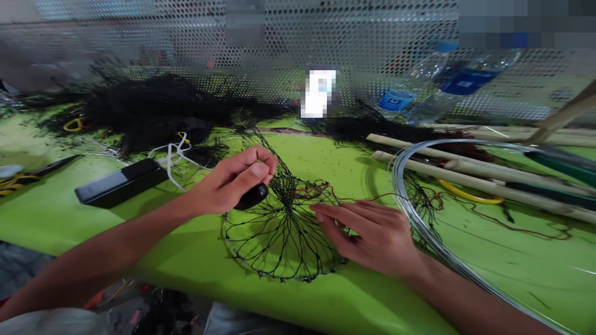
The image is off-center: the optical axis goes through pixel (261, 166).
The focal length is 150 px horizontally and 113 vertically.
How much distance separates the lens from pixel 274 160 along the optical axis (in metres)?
0.154

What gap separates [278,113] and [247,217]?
1.454ft

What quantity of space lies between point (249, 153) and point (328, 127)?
14.99 inches

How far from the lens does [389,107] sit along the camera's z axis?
0.401 meters

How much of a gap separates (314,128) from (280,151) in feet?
0.535

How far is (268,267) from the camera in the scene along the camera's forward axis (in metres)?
0.200

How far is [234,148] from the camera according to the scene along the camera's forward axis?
0.402m

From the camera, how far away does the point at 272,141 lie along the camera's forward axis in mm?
413

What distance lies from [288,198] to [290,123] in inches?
13.58

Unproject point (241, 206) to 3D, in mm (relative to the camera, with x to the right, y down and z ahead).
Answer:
(-21, 56, 155)

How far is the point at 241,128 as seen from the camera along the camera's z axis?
0.453m

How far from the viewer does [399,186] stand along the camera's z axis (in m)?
0.268

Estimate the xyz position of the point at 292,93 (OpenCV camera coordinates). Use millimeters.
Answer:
(135, -441, 666)

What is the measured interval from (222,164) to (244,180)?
0.121 ft

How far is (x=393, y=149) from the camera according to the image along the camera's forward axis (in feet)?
1.211

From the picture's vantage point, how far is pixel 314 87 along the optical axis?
0.424m

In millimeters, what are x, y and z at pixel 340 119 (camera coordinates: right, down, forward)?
(234, -191, 445)
